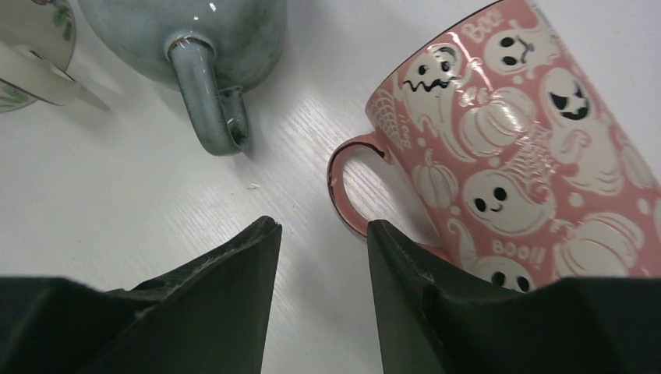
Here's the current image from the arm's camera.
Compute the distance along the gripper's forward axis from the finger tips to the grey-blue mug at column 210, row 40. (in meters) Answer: 0.058 meters
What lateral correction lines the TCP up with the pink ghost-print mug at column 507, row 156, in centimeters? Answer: Right: 6.7 centimeters
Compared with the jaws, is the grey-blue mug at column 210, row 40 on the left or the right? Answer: Left
